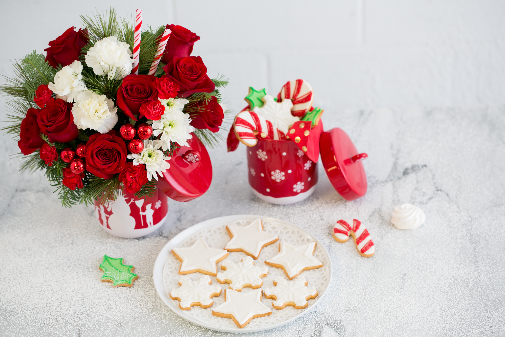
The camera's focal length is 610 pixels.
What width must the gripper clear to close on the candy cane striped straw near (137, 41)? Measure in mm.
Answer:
9 mm
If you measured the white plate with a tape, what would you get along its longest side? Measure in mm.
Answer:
271 mm
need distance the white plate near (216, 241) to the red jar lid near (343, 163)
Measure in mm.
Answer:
250 mm
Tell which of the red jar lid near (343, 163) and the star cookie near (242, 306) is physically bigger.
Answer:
The red jar lid
